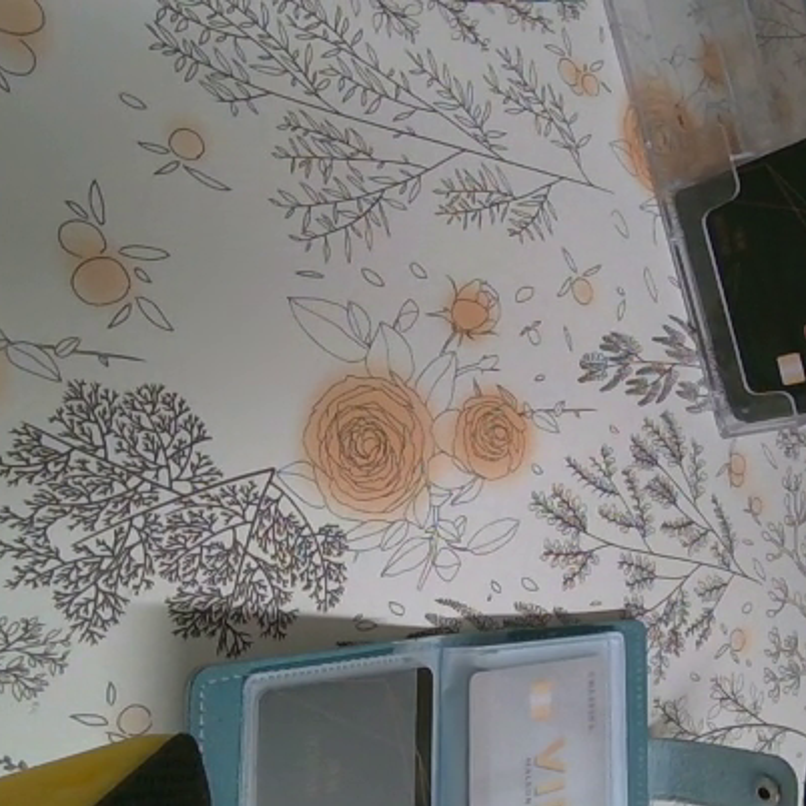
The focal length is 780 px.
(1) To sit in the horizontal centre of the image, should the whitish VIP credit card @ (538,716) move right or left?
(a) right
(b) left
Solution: b
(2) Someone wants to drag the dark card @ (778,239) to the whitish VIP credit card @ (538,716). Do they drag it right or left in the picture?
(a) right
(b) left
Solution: b
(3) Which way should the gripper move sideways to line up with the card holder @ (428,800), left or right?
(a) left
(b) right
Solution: a
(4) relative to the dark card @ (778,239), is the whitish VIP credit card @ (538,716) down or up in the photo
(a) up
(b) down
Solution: b
